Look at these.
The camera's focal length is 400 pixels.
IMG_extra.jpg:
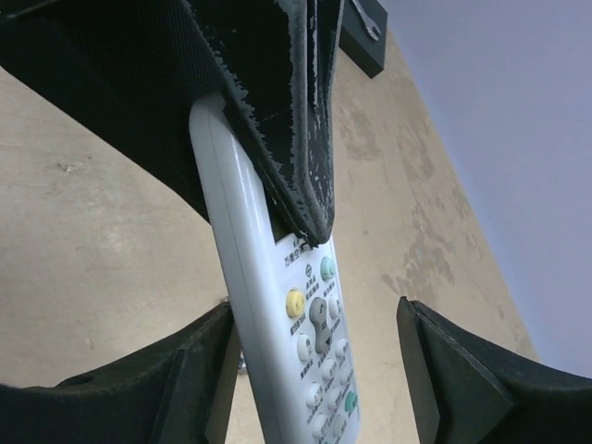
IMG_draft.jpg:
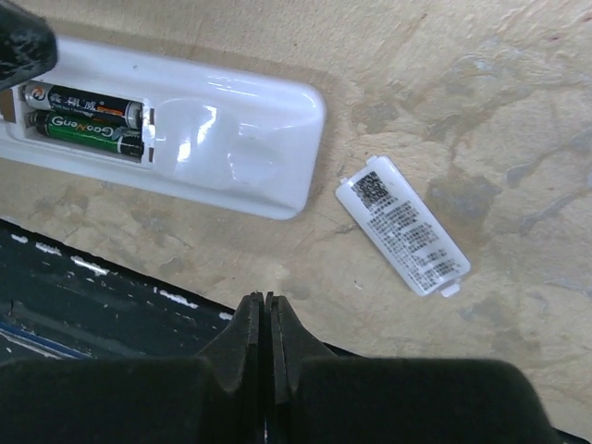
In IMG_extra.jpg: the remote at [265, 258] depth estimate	0.10 meters
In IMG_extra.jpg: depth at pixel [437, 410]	0.09 meters
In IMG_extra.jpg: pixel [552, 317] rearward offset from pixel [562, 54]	0.10 meters
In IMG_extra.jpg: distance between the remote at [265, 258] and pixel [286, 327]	0.02 meters
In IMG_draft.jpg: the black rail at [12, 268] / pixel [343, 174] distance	0.17 meters
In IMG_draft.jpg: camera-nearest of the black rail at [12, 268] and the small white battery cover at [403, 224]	The small white battery cover
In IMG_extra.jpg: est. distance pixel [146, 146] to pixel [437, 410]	0.10 meters
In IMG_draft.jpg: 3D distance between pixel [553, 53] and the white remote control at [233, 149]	0.10 meters
